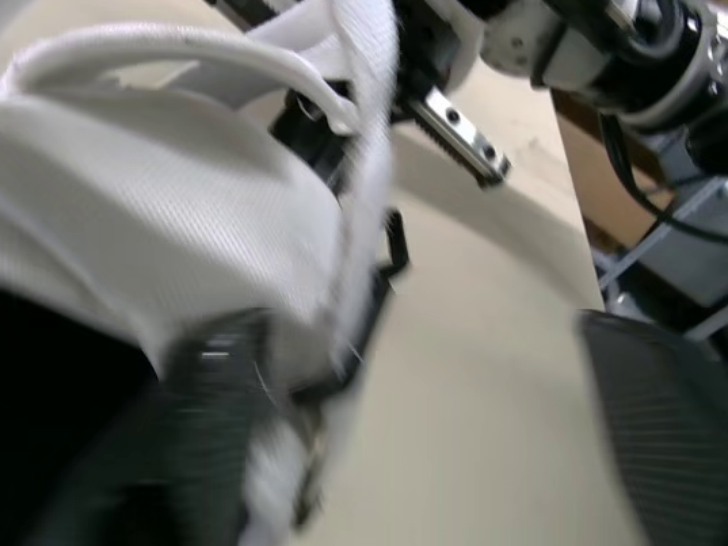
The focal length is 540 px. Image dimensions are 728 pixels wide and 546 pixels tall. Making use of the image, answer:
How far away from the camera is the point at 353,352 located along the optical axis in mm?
115

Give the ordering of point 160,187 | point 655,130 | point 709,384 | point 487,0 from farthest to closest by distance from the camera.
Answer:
1. point 655,130
2. point 487,0
3. point 160,187
4. point 709,384

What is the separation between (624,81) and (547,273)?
4.24 inches

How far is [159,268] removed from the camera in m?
0.09

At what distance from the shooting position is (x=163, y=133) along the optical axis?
98 mm

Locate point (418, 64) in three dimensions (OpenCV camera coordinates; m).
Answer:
(0.018, -0.070, 0.178)

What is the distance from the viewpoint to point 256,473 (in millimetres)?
91

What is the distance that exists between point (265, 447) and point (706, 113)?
28.0 cm

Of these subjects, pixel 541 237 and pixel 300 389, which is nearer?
pixel 300 389

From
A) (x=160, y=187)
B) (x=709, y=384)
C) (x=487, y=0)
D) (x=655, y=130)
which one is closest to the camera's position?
(x=709, y=384)

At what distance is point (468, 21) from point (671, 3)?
0.423 feet

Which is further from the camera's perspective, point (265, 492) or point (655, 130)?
point (655, 130)

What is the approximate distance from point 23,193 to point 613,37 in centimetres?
17.0

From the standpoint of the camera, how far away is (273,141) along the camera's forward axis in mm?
108

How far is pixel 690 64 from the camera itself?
0.822 feet

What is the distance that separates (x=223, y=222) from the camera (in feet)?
0.31

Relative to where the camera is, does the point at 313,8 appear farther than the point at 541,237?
No

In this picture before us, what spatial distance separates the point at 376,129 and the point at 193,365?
5.8 centimetres

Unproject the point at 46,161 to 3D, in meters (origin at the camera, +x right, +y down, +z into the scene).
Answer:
(-0.050, -0.017, 0.084)

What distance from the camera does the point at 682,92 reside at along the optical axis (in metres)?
0.26

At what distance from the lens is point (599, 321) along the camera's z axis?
0.10 metres

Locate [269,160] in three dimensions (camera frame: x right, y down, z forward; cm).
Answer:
(-1.9, -2.2, 10.5)
